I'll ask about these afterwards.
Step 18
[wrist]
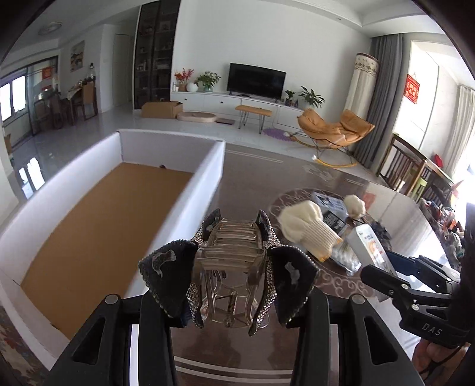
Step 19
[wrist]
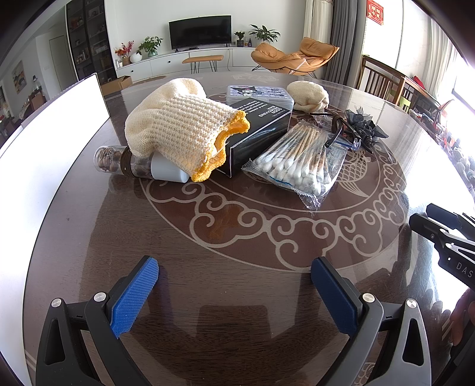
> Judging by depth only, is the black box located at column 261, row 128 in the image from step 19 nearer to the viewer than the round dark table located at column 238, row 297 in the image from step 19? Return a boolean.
False
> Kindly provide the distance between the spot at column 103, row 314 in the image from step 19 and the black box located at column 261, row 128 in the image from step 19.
Roughly 6.5 in.
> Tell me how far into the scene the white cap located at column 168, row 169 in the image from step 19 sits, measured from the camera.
Roughly 5.4 in.
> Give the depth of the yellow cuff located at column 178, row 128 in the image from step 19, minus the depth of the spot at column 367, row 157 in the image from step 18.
-76.9 in.
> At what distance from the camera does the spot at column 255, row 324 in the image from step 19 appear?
Roughly 3.6 in.
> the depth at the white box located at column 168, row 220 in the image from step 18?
Roughly 7.8 in.
